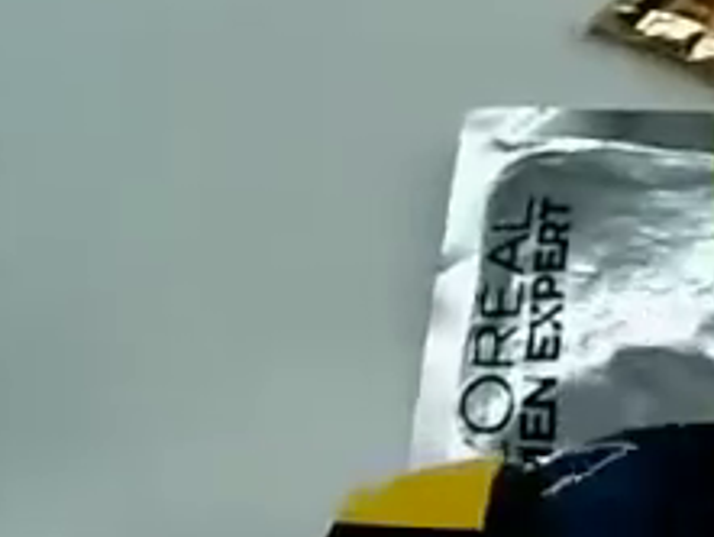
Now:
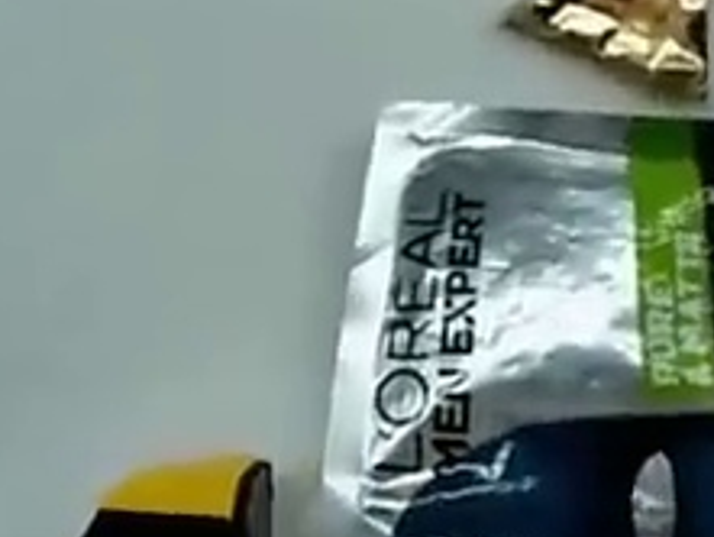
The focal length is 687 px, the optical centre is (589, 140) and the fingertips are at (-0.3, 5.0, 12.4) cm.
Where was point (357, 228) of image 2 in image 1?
[442, 235]
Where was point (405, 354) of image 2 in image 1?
[491, 360]
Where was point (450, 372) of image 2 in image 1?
[536, 379]
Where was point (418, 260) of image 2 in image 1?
[504, 265]
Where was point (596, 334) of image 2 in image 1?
[685, 339]
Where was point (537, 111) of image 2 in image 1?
[624, 111]
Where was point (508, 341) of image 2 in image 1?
[596, 346]
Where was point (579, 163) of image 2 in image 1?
[667, 163]
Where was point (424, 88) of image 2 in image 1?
[508, 95]
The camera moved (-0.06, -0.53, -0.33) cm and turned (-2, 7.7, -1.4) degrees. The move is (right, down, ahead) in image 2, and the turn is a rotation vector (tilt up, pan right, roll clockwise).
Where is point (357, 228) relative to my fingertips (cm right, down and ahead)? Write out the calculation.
Match in image 1: (442, 235)
Lens distortion: too large to triangulate
Estimated depth ~ 15.7 cm
Right of the camera ~ -5.6 cm
Down from the camera ~ 2.1 cm
Offset = (right, down, depth) - fingertips = (-5.6, 2.1, 15.7) - (-0.3, 5.0, 12.4) = (-5.3, -2.9, 3.3) cm
Between the fingers? no
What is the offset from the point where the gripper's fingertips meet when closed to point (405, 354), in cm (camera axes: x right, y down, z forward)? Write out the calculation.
Match in image 1: (491, 360)
Lens distortion: too large to triangulate
Estimated depth ~ 13.9 cm
Right of the camera ~ -4.0 cm
Down from the camera ~ 4.6 cm
Offset = (right, down, depth) - fingertips = (-4.0, 4.6, 13.9) - (-0.3, 5.0, 12.4) = (-3.7, -0.4, 1.5) cm
Between the fingers? maybe
